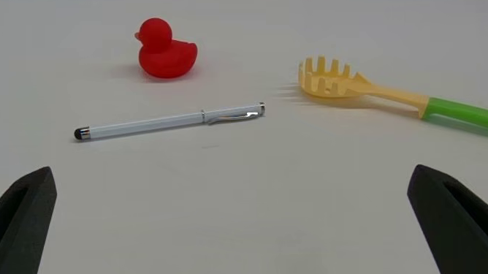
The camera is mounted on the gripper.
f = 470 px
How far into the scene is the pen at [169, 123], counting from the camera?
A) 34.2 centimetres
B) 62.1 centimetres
A)
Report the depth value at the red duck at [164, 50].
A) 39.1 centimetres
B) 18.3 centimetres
A)
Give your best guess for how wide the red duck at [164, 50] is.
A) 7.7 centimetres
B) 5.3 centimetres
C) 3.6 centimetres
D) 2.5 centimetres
C)
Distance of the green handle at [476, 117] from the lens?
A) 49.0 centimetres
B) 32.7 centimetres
B)
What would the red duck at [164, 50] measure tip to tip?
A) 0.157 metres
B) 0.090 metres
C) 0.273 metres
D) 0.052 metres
D)
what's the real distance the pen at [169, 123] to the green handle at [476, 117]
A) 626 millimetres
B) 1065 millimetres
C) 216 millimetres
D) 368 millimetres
C)
